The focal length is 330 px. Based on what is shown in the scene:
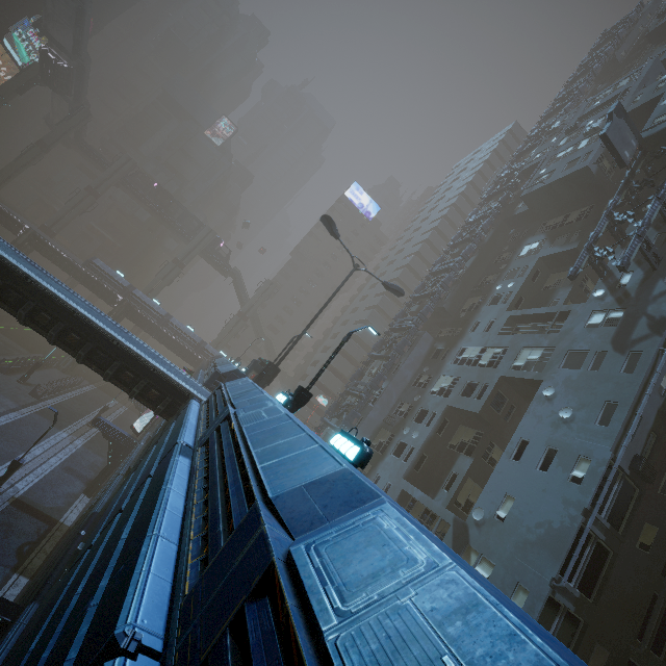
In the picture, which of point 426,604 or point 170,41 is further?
point 170,41

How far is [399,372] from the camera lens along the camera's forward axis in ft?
97.2

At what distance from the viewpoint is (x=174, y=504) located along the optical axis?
17.6ft

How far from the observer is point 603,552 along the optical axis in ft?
46.1

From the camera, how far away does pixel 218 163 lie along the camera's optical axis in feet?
243

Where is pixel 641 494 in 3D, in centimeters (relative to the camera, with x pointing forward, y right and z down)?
(1475, 1367, 717)

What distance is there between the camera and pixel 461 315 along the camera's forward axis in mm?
30719

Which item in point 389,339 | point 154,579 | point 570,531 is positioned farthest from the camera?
point 389,339

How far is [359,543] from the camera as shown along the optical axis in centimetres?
257

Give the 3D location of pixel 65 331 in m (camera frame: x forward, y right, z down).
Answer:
(14.19, -11.42, -0.07)

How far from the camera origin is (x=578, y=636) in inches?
523

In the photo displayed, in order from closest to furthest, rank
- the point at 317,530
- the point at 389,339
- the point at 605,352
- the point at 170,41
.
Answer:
the point at 317,530
the point at 605,352
the point at 389,339
the point at 170,41

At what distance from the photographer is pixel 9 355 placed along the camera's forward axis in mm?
40000

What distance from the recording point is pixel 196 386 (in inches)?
688

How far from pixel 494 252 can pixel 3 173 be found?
210 ft

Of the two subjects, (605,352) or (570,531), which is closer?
(570,531)

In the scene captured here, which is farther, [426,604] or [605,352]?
[605,352]

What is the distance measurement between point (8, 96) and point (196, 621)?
71744mm

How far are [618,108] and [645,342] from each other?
16.2 meters

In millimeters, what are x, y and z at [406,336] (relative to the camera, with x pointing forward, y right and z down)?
(30500, 6720, 334)

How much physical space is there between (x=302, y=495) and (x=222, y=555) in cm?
94

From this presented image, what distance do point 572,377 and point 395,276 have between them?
3887 centimetres

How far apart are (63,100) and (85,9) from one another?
588 inches
